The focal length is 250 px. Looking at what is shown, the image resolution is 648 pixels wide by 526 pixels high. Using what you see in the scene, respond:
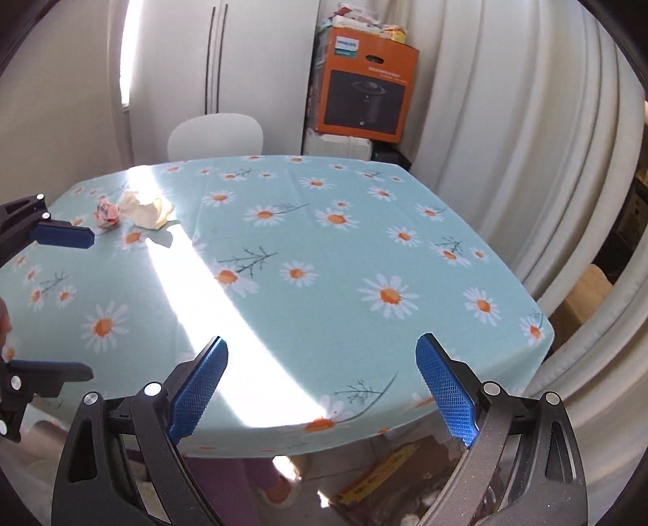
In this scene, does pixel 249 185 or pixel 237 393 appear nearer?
pixel 237 393

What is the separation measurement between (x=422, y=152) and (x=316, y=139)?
502mm

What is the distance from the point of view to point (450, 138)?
0.819 m

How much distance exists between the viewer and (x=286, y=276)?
10.44 inches

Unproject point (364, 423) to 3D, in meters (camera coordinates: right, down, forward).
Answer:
(0.037, 0.124, 0.171)

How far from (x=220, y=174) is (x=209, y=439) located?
1.561 feet

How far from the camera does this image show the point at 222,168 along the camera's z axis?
0.492 metres

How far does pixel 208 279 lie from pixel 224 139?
2.674 ft

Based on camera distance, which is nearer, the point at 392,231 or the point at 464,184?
the point at 392,231

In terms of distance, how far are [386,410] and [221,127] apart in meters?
1.021

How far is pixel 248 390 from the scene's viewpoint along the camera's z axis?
0.168m

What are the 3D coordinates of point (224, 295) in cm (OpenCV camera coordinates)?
(-9.3, 2.5, 23.3)

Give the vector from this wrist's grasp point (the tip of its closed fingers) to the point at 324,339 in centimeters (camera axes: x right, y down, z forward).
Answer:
(0.4, 2.4, 8.3)

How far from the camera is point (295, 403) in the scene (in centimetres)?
16.6

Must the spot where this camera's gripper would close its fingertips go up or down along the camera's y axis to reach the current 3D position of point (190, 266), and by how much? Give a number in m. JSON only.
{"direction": "up", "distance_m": 0.040}

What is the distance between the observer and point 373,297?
25.8cm

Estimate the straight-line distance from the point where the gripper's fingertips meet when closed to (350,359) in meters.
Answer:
0.084

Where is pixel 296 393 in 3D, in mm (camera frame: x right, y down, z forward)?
(-16, 93, 172)

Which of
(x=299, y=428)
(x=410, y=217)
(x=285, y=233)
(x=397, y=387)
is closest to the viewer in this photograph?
(x=299, y=428)

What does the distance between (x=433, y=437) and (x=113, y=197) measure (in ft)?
3.150

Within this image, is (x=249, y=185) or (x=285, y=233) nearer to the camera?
(x=285, y=233)

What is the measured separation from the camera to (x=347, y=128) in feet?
3.293

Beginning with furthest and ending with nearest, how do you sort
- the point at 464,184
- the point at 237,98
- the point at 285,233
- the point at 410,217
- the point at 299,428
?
the point at 237,98 > the point at 464,184 > the point at 410,217 > the point at 285,233 > the point at 299,428

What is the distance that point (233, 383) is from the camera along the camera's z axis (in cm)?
16.9

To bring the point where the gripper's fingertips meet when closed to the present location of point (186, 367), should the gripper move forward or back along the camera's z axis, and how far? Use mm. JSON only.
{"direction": "back", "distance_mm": 48}

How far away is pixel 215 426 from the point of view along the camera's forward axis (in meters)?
0.142

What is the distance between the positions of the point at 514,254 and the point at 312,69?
123.8 cm
